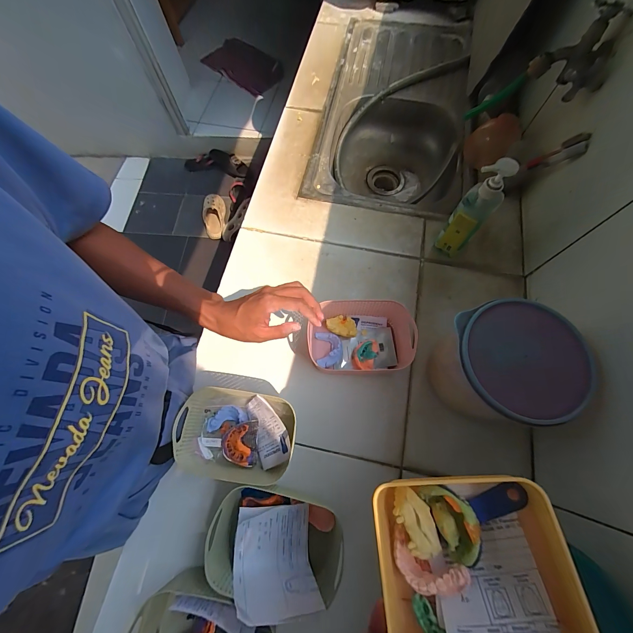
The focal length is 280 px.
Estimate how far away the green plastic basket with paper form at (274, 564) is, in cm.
37.0
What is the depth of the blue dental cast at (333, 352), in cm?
51.1
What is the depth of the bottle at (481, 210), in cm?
50.9
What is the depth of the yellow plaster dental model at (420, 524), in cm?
25.0
